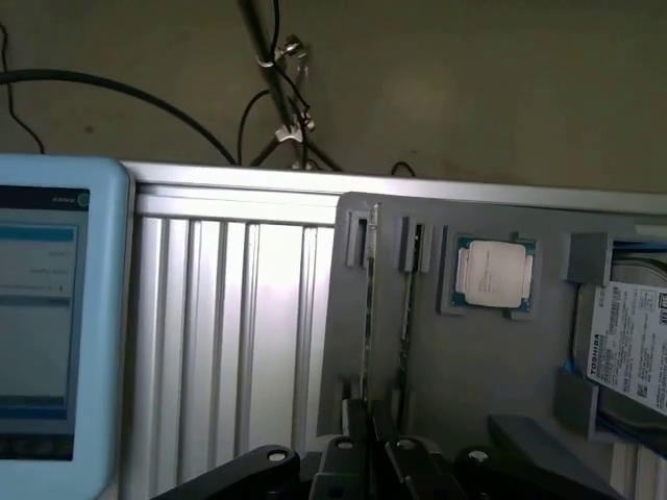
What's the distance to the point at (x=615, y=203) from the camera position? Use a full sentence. By my estimate, the point at (x=615, y=203) is 11.1 inches from the camera.
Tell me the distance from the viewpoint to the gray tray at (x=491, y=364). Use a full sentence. The camera is separated from the gray tray at (x=491, y=364) by 10.9 inches.
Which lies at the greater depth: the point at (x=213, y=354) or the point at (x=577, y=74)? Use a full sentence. Between the point at (x=213, y=354) and the point at (x=577, y=74), the object deeper in the scene is the point at (x=577, y=74).
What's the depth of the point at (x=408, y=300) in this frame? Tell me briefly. The point at (x=408, y=300) is at a depth of 10.4 inches.
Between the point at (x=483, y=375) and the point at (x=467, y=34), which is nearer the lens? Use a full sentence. Weighing the point at (x=467, y=34) against the point at (x=483, y=375) for camera distance, the nearer is the point at (x=483, y=375).
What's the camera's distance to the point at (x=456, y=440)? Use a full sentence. In this image, the depth of the point at (x=456, y=440) is roughly 10.9 inches.
